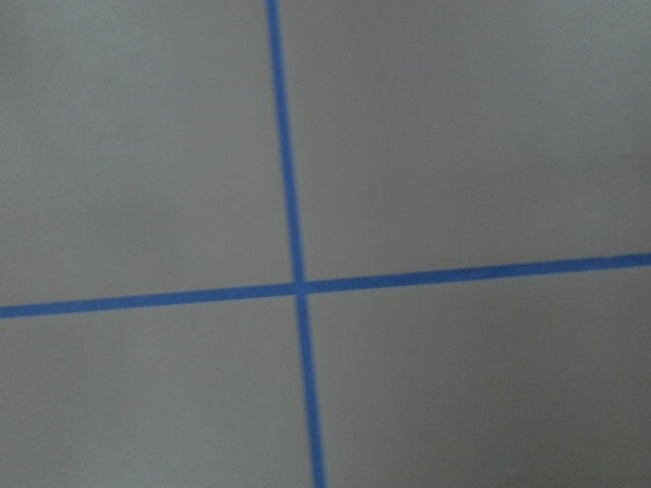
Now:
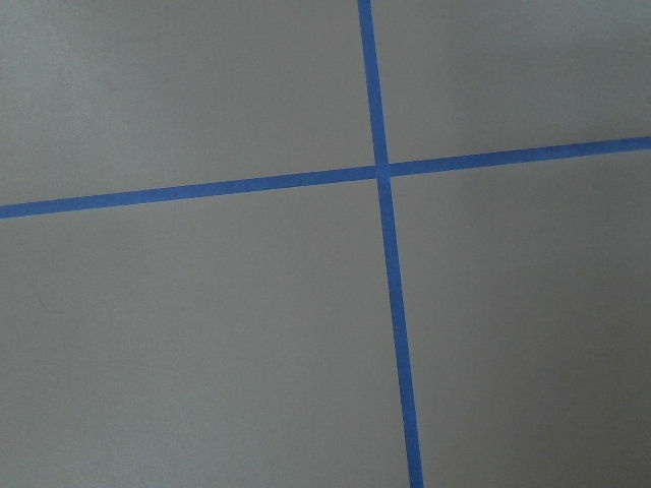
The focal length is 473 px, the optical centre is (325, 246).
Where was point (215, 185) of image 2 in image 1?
[147, 296]
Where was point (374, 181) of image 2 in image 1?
[293, 297]
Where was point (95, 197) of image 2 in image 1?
[39, 304]
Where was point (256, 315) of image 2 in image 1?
[181, 421]
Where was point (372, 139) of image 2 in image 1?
[293, 256]
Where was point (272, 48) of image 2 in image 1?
[203, 168]
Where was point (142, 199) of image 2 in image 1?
[81, 307]
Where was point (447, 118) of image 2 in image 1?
[364, 237]
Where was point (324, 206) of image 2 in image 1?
[247, 319]
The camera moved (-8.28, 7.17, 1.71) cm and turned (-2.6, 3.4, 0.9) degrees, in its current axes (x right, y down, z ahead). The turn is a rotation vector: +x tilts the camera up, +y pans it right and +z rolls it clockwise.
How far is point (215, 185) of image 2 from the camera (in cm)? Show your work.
In image 1: (147, 296)
Lens distortion: small
Without the rotation = (147, 296) rotated by (2.6, -3.4, -0.9) degrees = (116, 278)
Shift in x = 116 - 215 = -99 px
Pixels from centre = 116 - 325 = -209 px
Depth = (focal length × move right - pixels from centre × move ahead) / shift = (473 × (-8.28) - (-209) × 1.71) / (-99) = (-3916.44 - (-357.39)) / (-99) = -3559.05 / (-99) = 36.0 cm
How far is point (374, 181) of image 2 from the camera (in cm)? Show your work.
In image 1: (293, 297)
Lens distortion: small
Without the rotation = (293, 297) rotated by (2.6, -3.4, -0.9) degrees = (265, 276)
Shift in x = 265 - 374 = -109 px
Pixels from centre = 265 - 325 = -60 px
Depth = (focal length × move right - pixels from centre × move ahead) / shift = (473 × (-8.28) - (-60) × 1.71) / (-109) = (-3916.44 - (-102.6)) / (-109) = -3813.84 / (-109) = 35.0 cm
